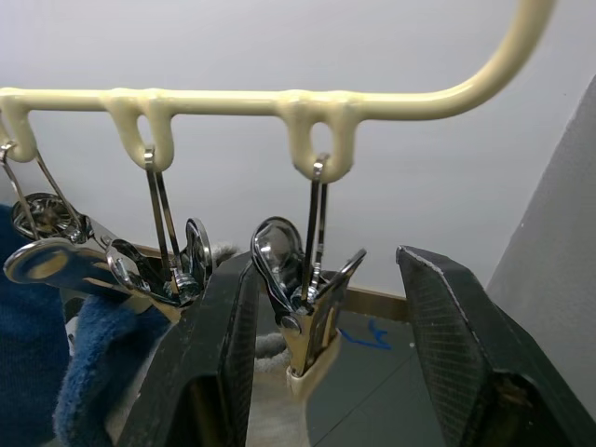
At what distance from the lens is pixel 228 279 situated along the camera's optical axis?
0.081 meters

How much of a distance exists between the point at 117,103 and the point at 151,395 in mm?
94

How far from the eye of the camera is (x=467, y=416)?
0.222 feet

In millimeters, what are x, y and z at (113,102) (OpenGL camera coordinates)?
(-60, 38, -118)

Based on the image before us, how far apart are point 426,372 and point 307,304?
0.151 ft

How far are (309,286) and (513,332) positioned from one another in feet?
0.225

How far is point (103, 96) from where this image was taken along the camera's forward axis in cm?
12.1

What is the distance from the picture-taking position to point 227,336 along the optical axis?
2.62 inches

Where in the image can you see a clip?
[304, 307]

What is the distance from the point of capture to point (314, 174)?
0.119 metres

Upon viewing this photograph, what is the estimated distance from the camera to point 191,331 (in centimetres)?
6.9

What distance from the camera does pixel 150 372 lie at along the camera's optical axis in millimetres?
65

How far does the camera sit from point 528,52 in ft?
0.295

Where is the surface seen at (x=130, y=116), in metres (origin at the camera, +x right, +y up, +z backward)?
(-0.055, 0.034, -0.120)

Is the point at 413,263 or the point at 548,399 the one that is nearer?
the point at 548,399

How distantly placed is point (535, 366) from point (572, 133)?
0.748 m
